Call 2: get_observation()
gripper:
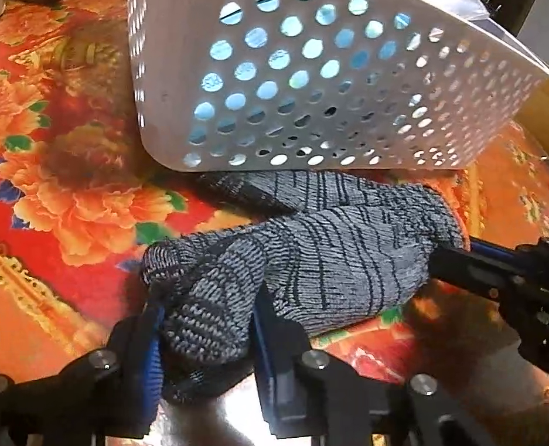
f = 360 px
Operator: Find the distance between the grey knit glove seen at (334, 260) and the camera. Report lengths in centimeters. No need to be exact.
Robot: 15 cm
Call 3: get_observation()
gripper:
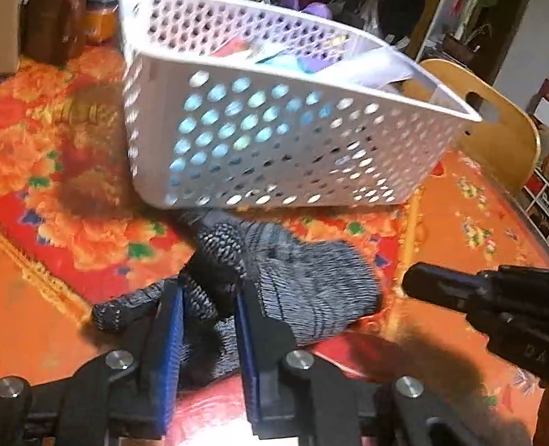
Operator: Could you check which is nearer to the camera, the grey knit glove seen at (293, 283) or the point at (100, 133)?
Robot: the grey knit glove seen at (293, 283)
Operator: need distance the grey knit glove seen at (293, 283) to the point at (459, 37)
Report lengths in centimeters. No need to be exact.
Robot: 260 cm
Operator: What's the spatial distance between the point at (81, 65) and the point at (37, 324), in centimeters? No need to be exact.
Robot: 35 cm
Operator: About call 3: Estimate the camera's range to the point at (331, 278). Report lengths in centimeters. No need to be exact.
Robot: 22 cm
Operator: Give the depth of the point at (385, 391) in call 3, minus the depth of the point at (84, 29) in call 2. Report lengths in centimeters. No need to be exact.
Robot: -18 cm
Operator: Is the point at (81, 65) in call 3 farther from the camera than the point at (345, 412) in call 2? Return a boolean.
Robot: true
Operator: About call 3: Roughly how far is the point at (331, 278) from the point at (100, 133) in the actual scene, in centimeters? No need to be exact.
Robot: 24 cm
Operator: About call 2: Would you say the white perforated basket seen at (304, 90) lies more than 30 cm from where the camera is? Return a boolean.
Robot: false
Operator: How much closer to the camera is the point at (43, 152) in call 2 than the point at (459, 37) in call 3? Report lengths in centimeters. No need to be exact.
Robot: 187 cm
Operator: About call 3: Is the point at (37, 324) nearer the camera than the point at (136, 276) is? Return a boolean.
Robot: true
